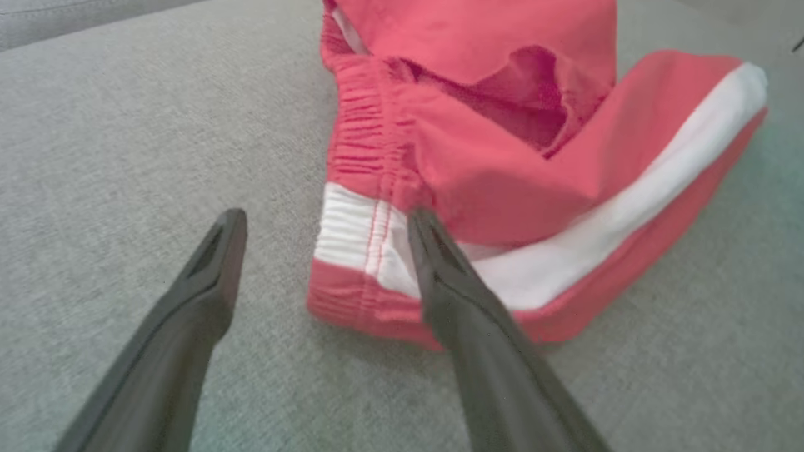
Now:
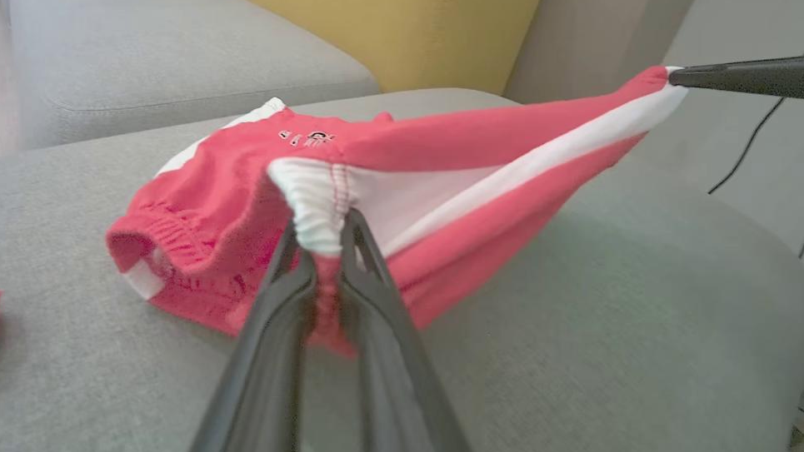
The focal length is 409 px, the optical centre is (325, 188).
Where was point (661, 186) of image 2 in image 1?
[778, 53]
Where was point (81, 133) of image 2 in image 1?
[21, 44]
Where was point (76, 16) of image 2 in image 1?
out of view
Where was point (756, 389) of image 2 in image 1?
out of view
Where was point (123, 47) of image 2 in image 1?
out of view
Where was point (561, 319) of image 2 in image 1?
[739, 245]
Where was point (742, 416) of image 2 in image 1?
out of view
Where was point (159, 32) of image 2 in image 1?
out of view
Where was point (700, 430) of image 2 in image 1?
out of view
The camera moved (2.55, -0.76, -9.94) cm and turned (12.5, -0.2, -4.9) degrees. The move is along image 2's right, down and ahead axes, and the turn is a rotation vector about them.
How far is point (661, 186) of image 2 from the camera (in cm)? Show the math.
Match in image 1: (778, 53)
Lens distortion: too large to triangulate
Depth ≈ 44.4 cm
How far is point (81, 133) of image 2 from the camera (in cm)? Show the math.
Match in image 1: (21, 44)
Lens distortion: too large to triangulate
Depth ≈ 50.3 cm
